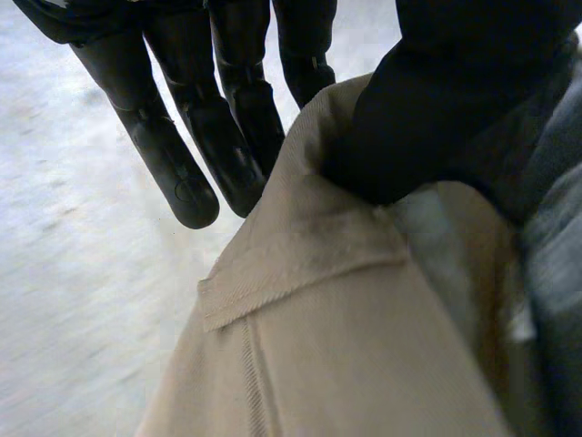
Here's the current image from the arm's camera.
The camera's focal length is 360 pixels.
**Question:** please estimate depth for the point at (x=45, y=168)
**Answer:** I'd estimate 639 mm.

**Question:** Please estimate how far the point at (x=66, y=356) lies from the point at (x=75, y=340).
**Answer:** I'd say 23 mm.

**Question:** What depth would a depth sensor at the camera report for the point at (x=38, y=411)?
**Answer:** 471 mm from the camera.

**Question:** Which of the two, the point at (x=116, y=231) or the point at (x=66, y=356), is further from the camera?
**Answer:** The more distant is the point at (x=116, y=231).

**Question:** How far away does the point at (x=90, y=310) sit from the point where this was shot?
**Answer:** Estimated at 545 mm.

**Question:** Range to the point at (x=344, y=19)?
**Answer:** It's about 1094 mm away.

